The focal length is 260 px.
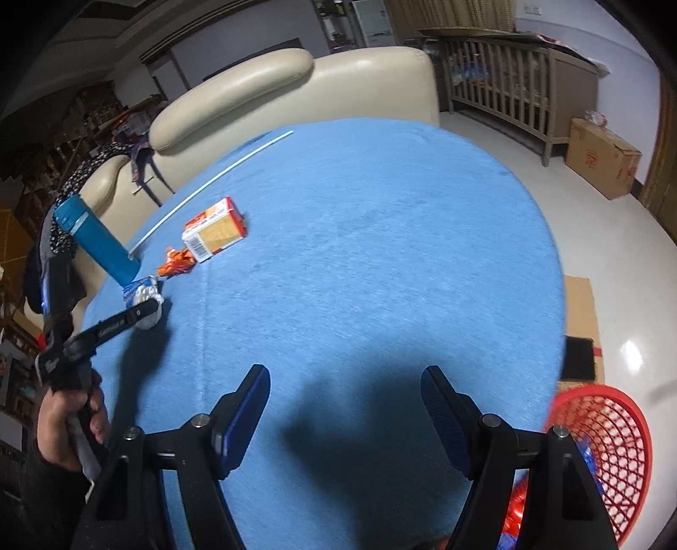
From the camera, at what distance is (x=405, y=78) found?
53.6 cm

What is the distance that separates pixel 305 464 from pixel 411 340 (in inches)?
4.74

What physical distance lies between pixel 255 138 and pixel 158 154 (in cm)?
32.1

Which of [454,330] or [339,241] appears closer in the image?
[454,330]

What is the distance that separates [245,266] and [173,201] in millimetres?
488

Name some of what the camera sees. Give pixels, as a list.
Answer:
- red basket [609, 435]

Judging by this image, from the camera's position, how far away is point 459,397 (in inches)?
3.34

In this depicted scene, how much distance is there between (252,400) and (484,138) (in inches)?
86.39

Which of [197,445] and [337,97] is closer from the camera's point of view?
[197,445]

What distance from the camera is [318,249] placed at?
271mm

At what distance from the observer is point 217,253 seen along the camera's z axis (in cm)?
32.7

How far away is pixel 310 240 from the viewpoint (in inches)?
11.17

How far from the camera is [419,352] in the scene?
0.181 meters

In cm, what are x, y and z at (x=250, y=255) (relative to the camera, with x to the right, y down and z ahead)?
(-11.3, -5.2, 30.2)

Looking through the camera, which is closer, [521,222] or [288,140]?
[521,222]

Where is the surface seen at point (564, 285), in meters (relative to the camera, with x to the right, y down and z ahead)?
(0.200, -0.011, 0.171)

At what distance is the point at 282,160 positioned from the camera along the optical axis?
46.2 cm

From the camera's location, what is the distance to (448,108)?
191.9 cm
